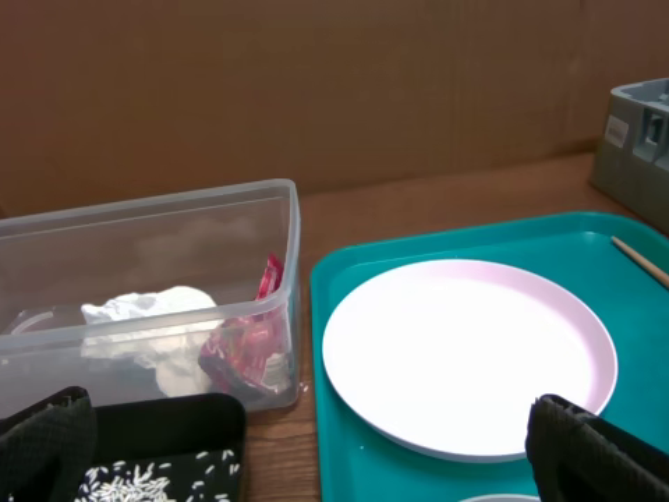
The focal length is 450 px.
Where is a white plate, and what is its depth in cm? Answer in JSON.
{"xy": [462, 336], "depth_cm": 33.0}
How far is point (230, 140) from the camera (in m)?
0.589
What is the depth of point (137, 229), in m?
0.417
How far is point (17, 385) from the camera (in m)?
0.276
